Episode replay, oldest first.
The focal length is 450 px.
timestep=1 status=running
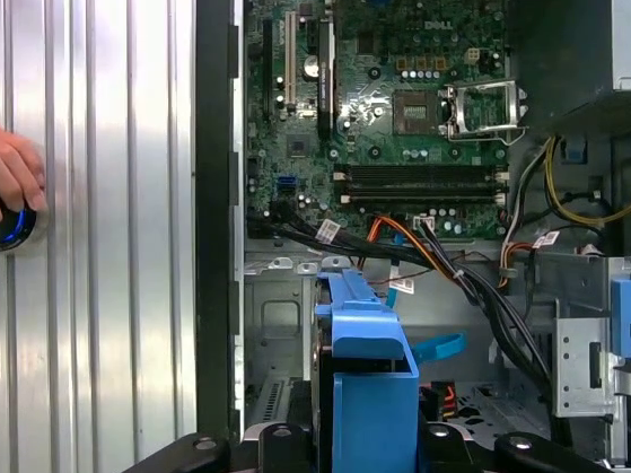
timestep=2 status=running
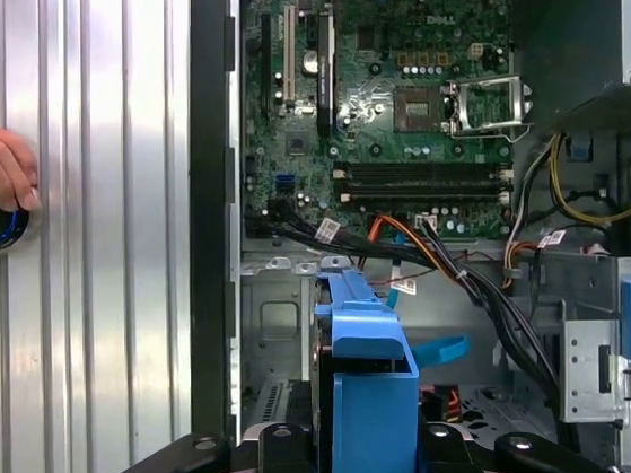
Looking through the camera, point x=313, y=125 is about 16.0 inches away.
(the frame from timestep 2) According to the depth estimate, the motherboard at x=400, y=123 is 15.9 inches from the camera.
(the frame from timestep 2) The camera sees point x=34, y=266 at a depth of 16.8 inches.
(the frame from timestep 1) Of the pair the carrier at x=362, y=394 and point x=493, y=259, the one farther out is point x=493, y=259.
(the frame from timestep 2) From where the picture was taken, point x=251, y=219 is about 15.5 inches away.
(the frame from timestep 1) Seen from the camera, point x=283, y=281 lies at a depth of 17.0 inches.
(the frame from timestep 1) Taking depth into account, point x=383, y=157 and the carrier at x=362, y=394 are 13.0 inches apart.
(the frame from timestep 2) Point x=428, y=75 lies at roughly 15.9 inches from the camera.
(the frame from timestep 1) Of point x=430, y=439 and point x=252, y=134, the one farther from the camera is point x=252, y=134.
